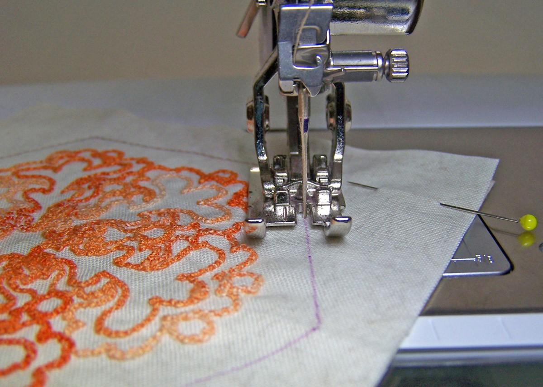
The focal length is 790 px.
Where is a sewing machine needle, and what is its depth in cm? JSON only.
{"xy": [303, 136], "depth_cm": 14.9}
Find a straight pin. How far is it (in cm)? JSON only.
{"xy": [523, 221], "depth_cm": 16.3}
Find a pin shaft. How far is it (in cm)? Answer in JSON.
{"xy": [478, 212], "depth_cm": 16.8}
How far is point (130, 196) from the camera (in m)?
0.182
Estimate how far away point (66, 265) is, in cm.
15.5
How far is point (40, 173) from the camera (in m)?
0.195
